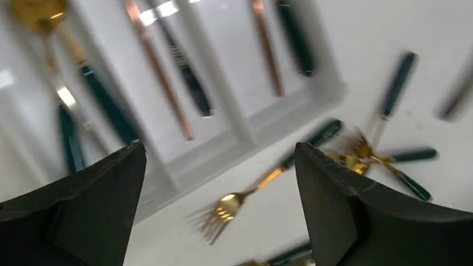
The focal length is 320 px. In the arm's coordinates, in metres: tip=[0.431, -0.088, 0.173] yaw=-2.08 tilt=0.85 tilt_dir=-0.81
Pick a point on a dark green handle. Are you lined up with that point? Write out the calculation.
Dark green handle: at (300, 46)
Spot straight below the gripper: (169, 118)
Offset right in the picture: about 0.128 m
Offset up in the picture: about 0.069 m
Picture right, in the arm's axes = (cos(yaw), sin(yaw)) = (cos(-2.08), sin(-2.08)) = (-0.487, -0.873)
Picture up, in the arm's axes = (-sin(yaw), cos(yaw)) = (0.873, -0.487)
Move = offset right * picture right + offset up * picture up = 0.128 * (-0.487, -0.873) + 0.069 * (0.873, -0.487) = (-0.002, -0.145) m
Target = tip + move = (0.431, -0.088) + (-0.002, -0.145) = (0.429, -0.233) m
Distance to move = sqrt((-0.002)^2 + (-0.145)^2) = 0.145 m
Lined up (within 0.02 m)? 0.145 >= 0.02, so no
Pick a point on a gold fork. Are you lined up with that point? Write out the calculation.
Gold fork: at (231, 204)
Spot straight below the gripper: (169, 118)
Offset right in the picture: about 0.062 m
Offset up in the picture: about -0.090 m
Picture right, in the arm's axes = (cos(yaw), sin(yaw)) = (cos(-2.08), sin(-2.08)) = (-0.487, -0.873)
Picture up, in the arm's axes = (-sin(yaw), cos(yaw)) = (0.873, -0.487)
Move = offset right * picture right + offset up * picture up = 0.062 * (-0.487, -0.873) + (-0.090) * (0.873, -0.487) = (-0.109, -0.010) m
Target = tip + move = (0.431, -0.088) + (-0.109, -0.010) = (0.322, -0.098) m
Distance to move = sqrt((-0.109)^2 + (-0.010)^2) = 0.109 m
Lined up (within 0.02 m)? 0.109 >= 0.02, so no
